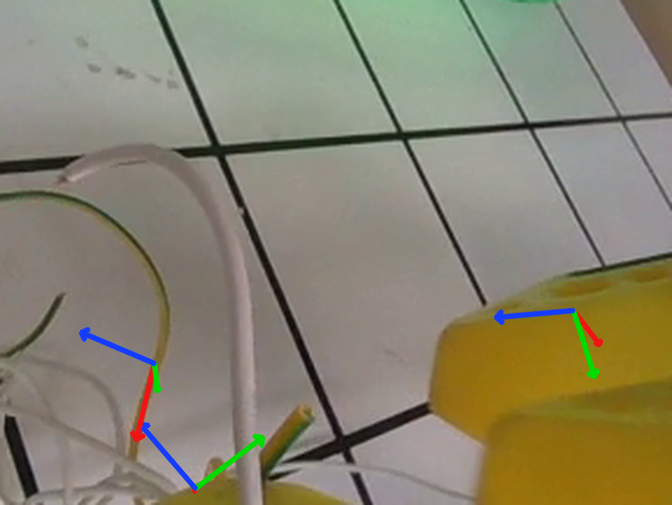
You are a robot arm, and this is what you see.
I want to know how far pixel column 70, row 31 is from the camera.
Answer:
10.9 inches.
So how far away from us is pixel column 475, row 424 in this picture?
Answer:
6.1 inches.
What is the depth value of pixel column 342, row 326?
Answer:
11.9 inches.
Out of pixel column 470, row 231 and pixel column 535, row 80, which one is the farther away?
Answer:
Pixel column 535, row 80.
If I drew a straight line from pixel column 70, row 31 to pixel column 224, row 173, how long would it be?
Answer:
2.6 inches.
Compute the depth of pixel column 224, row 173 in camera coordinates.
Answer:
11.6 inches.
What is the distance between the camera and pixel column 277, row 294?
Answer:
11.4 inches.
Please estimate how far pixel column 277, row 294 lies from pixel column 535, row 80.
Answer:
9.5 inches.
